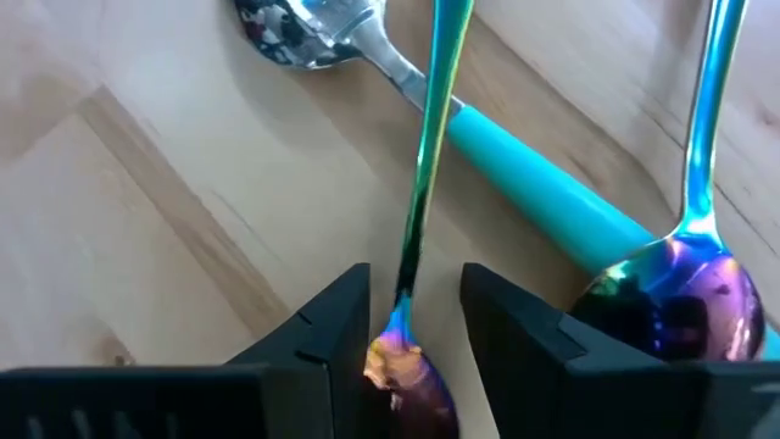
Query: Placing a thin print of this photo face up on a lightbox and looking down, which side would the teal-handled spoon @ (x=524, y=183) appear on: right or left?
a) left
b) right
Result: b)
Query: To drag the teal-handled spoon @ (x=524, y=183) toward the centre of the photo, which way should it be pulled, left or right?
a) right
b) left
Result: b)
